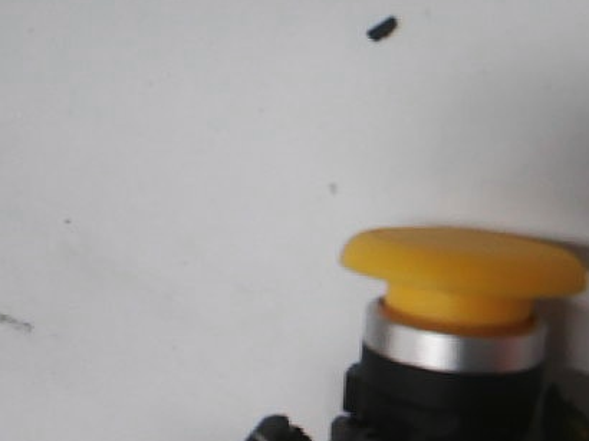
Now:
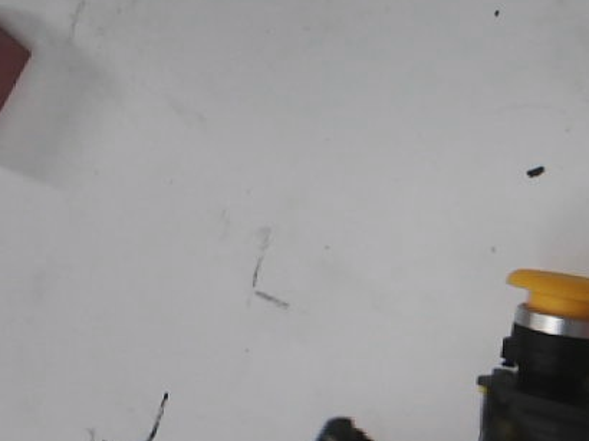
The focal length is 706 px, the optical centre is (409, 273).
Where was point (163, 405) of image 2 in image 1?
out of view
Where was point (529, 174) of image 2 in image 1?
[372, 35]
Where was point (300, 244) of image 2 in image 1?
[28, 223]
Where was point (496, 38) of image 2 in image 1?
out of view
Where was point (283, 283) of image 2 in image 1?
[17, 291]
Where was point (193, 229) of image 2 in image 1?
out of view
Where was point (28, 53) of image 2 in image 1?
out of view
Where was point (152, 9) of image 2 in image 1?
out of view
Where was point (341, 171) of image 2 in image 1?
[63, 85]
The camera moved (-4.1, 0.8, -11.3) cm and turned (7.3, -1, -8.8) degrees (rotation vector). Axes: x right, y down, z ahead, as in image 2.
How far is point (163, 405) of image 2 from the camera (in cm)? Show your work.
Same point in image 1: out of view, so can't triangulate
Depth by eye ≈ 30.2 cm
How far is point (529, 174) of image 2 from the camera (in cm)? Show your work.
Same point in image 1: (372, 35)
Lens distortion: small
Without the rotation = (372, 35) rotated by (-7.3, 1, 8.8) degrees = (414, 129)
Disparity in x = 414 - 529 = -115 px
Pixels from centre = 414 - 409 = 5 px
Depth = (focal length × move right - pixels from centre × move ahead) / disparity = (706 × (-4.1) - 5 × (-11.3)) / (-115) = (-2894.6 - (-56.5)) / (-115) = -2838.1 / (-115) = 24.7 cm
